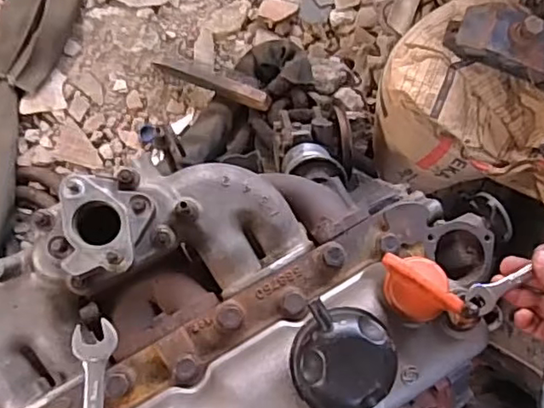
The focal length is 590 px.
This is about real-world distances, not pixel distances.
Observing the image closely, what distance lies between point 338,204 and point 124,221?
21.8 cm

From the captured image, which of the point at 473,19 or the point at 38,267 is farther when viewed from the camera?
the point at 473,19

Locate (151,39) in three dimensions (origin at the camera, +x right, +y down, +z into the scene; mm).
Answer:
(-213, -297, 1150)

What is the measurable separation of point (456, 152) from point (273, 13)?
1.510 ft

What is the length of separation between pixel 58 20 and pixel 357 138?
0.565 meters

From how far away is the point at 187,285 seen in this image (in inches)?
22.97

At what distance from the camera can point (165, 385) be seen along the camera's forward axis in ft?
1.754

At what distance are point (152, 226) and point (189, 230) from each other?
0.037 metres

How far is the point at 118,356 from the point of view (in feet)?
1.820

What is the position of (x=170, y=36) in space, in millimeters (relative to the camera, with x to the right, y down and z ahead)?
(-180, -305, 1153)

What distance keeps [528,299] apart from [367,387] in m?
0.161

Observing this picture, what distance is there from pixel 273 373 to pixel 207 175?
0.207 m

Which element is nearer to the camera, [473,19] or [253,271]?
[253,271]

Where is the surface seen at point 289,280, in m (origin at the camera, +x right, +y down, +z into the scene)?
(0.018, 0.074, 0.562)

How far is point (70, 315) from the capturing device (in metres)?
0.555

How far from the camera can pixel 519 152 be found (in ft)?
2.935

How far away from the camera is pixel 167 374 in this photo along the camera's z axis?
538 millimetres

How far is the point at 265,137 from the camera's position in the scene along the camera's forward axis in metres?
1.073

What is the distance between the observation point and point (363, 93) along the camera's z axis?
44.57 inches

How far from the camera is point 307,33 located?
115.8 centimetres
